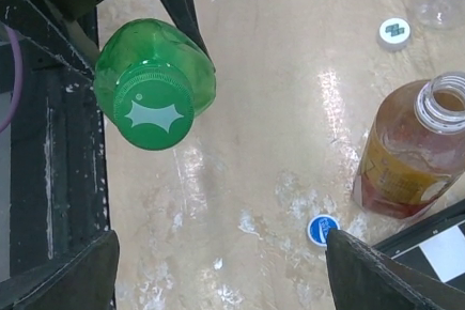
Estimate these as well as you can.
Is the sign of range_to(the amber-brown plastic bottle at column 425, row 137) minus range_to(the green cap at column 153, row 96) positive or negative?
Positive
Relative to the green cap at column 153, row 96, does the white cap at column 394, row 30 belong to the background or the foreground of the shot?
The background
Rotate the picture 270 degrees clockwise. Does the white cap at column 394, row 30 end up below or above the green cap at column 153, row 96?
Above
If a zoomed-in crop is centered on the green cap at column 153, row 96 and I want it on the white cap at column 394, row 30 instead, which way do I slide the crop, left or right?
Right
Scanning the photo from top to bottom, which of the white cap at column 394, row 30 or the green cap at column 153, row 96 would you reach first?
The white cap
Pulled directly away from the camera, would the white cap at column 394, row 30 lead the way ahead of the amber-brown plastic bottle at column 425, row 137?
Yes
